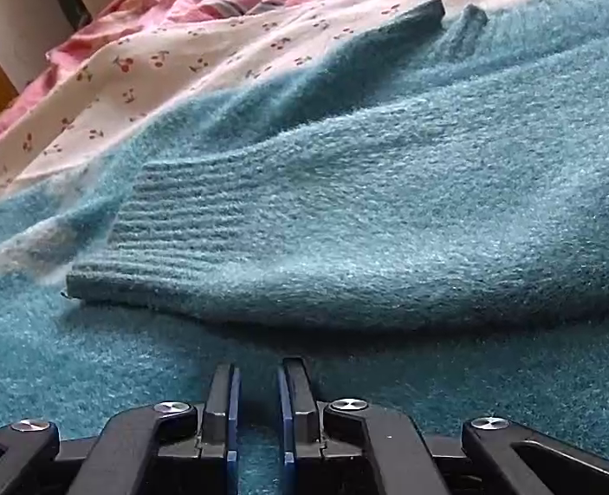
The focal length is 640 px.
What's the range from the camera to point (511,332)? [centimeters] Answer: 13.3 cm.
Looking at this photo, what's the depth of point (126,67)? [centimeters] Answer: 45.7 cm.
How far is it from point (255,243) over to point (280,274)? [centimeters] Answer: 2.9 cm.
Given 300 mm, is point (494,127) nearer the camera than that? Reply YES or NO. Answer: YES.
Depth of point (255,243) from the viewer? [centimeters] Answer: 20.3 cm.
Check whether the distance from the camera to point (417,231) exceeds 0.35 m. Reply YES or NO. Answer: NO.
